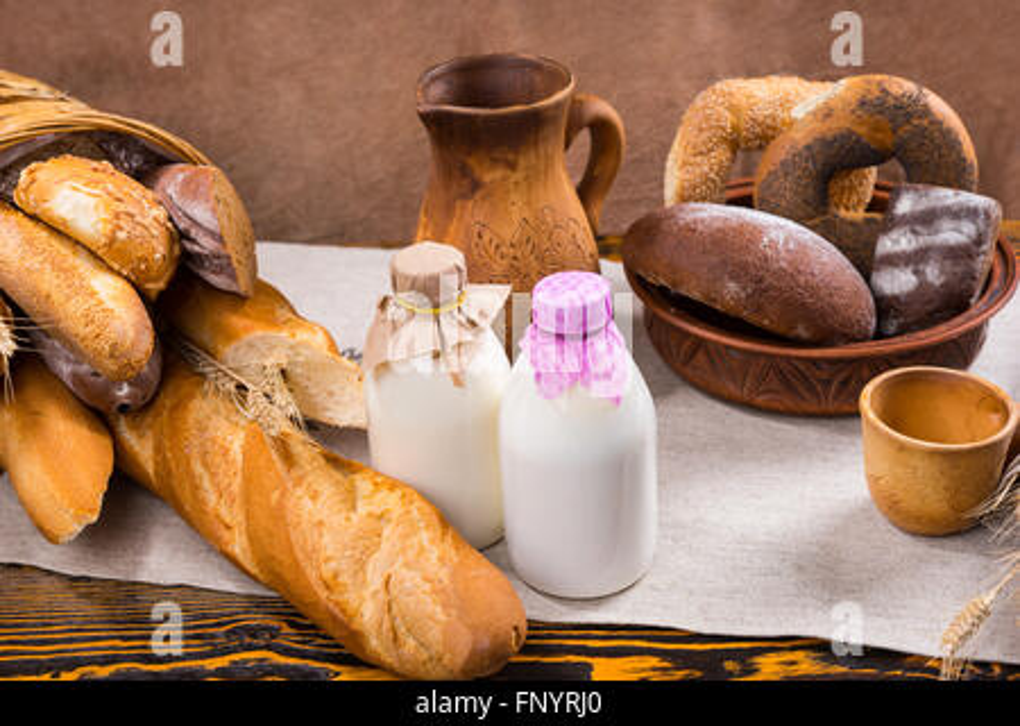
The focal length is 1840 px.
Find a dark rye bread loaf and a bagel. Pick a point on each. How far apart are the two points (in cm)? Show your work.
Dark rye bread loaf: at (753, 271), depth ≈ 120.6 cm
Bagel: at (862, 144), depth ≈ 128.5 cm
Offset across the image ≈ 12.6 cm
Depth offset = 128.5 − 120.6 = 7.9 cm
Distance = √(offset across the image² + depth offset²) = √(12.6² + 7.9²) = 14.9 cm
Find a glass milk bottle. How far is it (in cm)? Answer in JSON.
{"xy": [576, 448], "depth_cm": 106.4}
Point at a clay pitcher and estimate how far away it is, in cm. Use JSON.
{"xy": [513, 166], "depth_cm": 122.4}
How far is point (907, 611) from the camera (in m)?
1.10
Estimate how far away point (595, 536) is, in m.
1.10
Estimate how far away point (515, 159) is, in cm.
122.1
